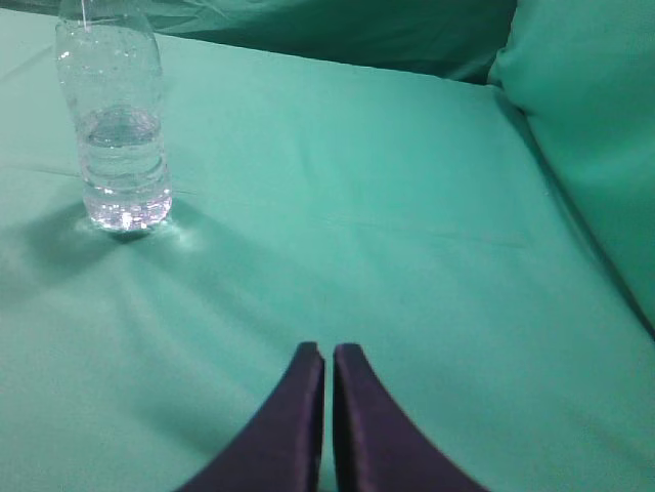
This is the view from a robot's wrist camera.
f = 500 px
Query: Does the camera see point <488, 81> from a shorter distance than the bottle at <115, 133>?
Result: No
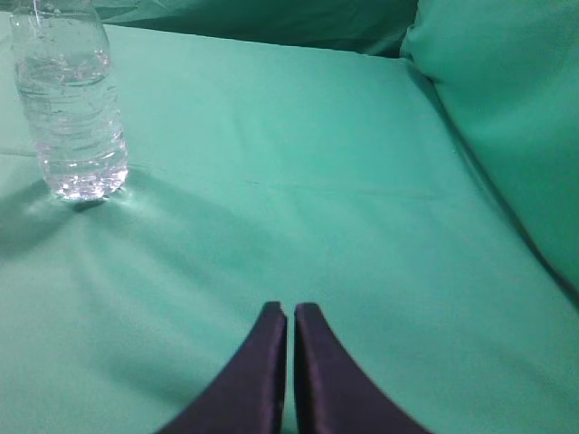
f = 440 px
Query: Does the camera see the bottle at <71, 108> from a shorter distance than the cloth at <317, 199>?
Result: Yes
